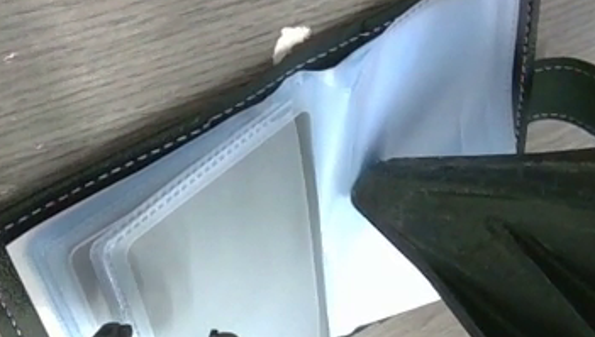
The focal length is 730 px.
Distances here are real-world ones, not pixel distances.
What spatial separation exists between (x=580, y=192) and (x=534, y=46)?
0.067 metres

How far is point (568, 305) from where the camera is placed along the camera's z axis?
0.557ft

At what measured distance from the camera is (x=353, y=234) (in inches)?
7.95

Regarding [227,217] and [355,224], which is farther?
[355,224]

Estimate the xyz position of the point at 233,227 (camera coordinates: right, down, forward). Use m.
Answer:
(-0.015, 0.013, 0.163)

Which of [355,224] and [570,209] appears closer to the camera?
[570,209]

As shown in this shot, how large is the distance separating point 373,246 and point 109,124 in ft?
0.308

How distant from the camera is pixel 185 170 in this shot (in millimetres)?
149

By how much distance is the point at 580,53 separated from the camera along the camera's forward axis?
0.796 feet

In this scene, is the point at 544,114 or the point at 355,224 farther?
the point at 544,114

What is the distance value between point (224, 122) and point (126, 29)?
3.0 cm

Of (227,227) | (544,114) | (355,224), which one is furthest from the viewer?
(544,114)

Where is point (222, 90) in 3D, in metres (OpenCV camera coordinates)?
(-0.017, -0.016, 0.160)

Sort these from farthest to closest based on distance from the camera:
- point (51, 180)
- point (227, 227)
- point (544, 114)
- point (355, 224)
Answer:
point (544, 114), point (355, 224), point (227, 227), point (51, 180)

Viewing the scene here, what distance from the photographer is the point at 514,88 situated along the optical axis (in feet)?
0.719

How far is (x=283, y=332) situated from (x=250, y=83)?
6.9 centimetres

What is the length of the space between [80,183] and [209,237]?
0.031m

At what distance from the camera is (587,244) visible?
167 millimetres

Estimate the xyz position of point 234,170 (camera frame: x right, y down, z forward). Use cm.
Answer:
(-1.4, 0.1, 15.7)

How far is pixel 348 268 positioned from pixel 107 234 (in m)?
0.085

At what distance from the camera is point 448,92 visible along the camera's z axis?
20.2cm

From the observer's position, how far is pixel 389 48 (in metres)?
0.179

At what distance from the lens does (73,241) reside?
5.47 inches
